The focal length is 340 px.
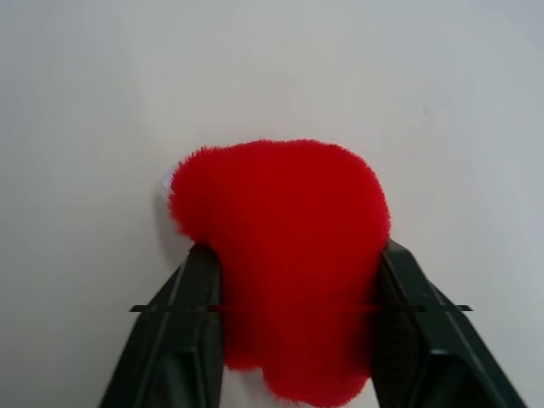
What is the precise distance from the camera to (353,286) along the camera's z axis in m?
0.07

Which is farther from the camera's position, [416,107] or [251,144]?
[416,107]

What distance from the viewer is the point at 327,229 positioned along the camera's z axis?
7.1 cm

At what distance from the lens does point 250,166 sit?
7.6 centimetres

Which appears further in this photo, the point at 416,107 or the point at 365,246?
the point at 416,107

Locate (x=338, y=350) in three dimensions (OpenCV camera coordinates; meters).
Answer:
(0.015, 0.031, 0.071)

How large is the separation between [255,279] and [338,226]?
0.068ft

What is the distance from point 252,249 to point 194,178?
23 mm

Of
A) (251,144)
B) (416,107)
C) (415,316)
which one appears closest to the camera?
(415,316)

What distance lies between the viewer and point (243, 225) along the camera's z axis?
0.234 ft

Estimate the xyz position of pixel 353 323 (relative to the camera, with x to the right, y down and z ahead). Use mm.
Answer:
(18, 25, 71)

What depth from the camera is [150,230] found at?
4.04 inches

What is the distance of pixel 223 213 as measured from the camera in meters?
0.07

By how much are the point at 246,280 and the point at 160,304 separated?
0.02 meters

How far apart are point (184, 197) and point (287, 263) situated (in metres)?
0.03

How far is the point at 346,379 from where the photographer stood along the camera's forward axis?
0.07 meters

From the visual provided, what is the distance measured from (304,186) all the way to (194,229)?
0.03 meters

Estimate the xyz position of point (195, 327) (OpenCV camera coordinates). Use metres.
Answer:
(-0.013, 0.022, 0.060)

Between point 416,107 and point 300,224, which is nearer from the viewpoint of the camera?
point 300,224

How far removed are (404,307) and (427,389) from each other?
0.01m

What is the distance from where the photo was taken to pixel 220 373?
67 mm

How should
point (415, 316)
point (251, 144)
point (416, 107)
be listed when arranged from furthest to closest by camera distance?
point (416, 107), point (251, 144), point (415, 316)

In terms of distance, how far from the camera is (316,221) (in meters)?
0.07
